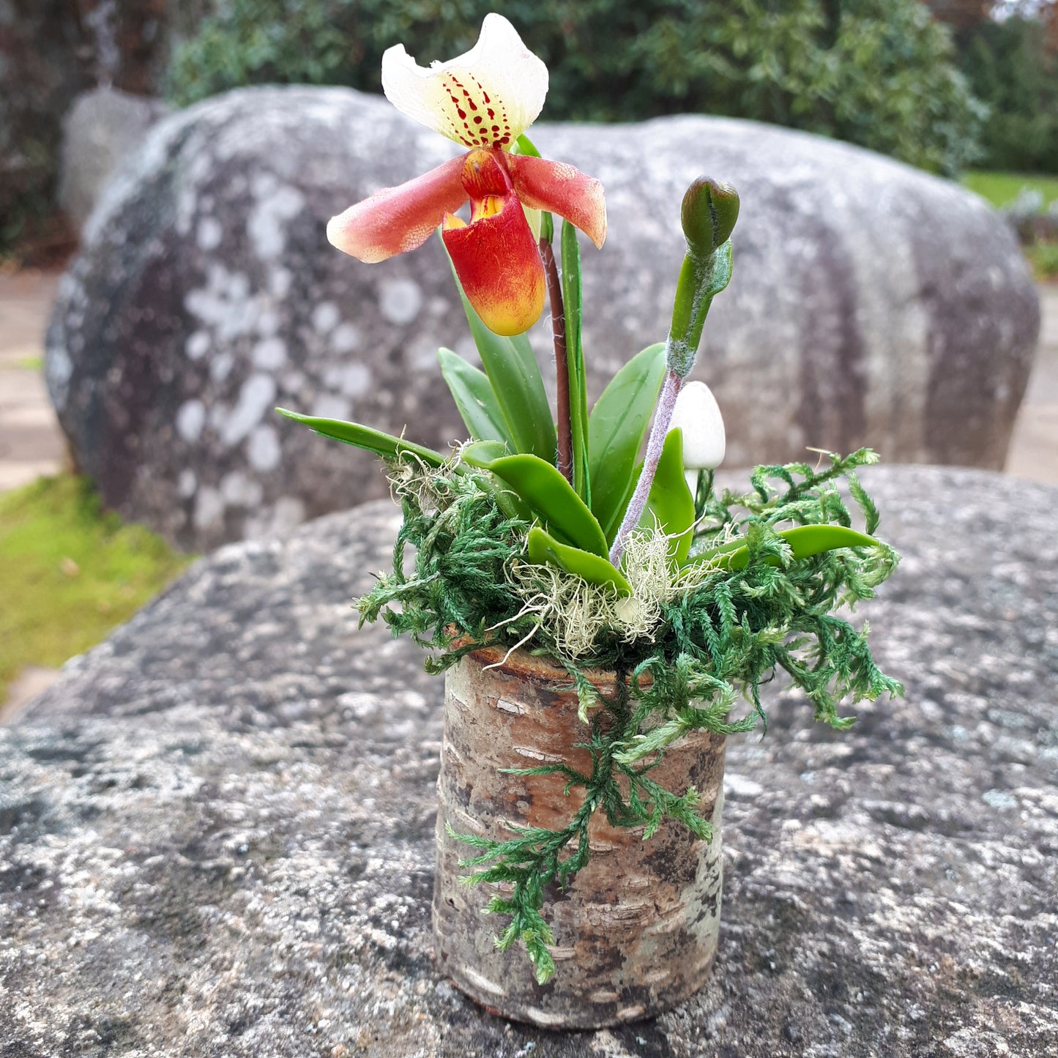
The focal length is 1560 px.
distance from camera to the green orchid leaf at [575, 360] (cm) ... 27.0
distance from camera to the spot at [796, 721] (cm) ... 39.8
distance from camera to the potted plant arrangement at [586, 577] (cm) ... 26.5
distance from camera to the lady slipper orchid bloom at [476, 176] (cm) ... 25.0
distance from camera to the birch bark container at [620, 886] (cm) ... 27.8
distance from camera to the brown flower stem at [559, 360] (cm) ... 27.0
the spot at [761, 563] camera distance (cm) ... 27.0
